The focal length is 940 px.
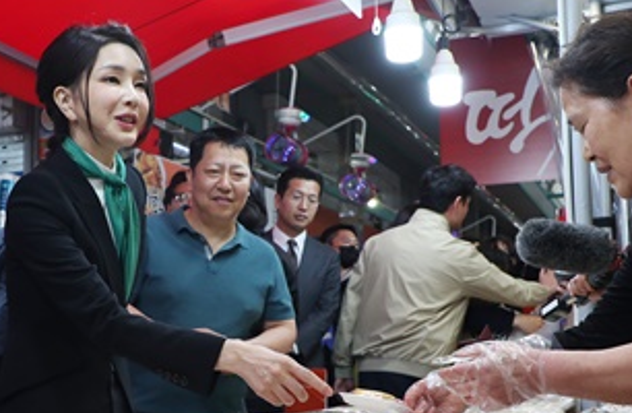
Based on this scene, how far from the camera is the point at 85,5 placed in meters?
4.15

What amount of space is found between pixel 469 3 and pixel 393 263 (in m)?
2.89

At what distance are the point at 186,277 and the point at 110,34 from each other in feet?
3.10

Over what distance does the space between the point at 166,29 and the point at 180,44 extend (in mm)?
229

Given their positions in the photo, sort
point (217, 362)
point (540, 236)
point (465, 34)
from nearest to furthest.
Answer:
point (217, 362) → point (540, 236) → point (465, 34)

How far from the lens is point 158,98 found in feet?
16.7

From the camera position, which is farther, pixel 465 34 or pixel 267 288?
pixel 465 34

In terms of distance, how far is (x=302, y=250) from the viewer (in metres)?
4.82

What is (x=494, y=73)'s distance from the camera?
6.91 meters

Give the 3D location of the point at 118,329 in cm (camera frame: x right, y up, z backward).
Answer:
(-41, -26, -193)

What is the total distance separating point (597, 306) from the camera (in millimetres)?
2403

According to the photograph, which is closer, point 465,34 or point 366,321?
point 366,321

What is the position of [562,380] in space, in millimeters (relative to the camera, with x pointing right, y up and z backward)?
(449, -321, -1768)

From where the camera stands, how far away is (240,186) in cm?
320

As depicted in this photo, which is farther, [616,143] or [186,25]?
[186,25]

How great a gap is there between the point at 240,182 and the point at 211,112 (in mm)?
5069

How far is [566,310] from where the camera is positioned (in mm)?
3831

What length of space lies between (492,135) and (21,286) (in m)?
5.21

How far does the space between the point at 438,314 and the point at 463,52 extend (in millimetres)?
2923

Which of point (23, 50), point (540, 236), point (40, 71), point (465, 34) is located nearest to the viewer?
point (40, 71)

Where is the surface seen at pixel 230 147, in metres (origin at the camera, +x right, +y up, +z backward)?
(-0.30, 0.20, -3.29)

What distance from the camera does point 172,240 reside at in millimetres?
3062

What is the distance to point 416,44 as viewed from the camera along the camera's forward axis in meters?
4.47
